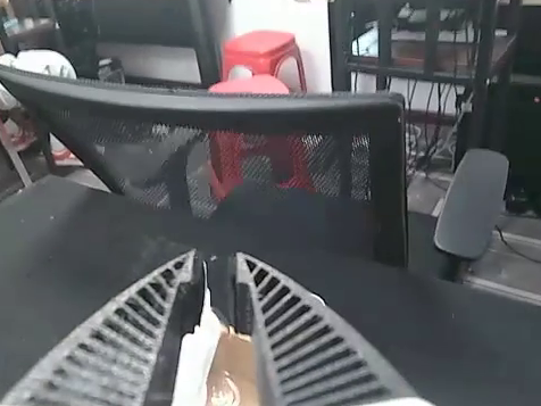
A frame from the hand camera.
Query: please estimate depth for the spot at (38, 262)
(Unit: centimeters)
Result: 57.5 cm
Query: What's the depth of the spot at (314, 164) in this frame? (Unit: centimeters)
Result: 46.0 cm
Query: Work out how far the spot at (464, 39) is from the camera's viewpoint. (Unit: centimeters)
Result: 102.1 cm
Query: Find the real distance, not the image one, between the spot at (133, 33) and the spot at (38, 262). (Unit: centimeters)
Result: 175.2 cm
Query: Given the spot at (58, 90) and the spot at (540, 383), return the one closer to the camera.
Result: the spot at (540, 383)
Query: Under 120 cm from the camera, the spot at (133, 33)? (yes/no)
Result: no
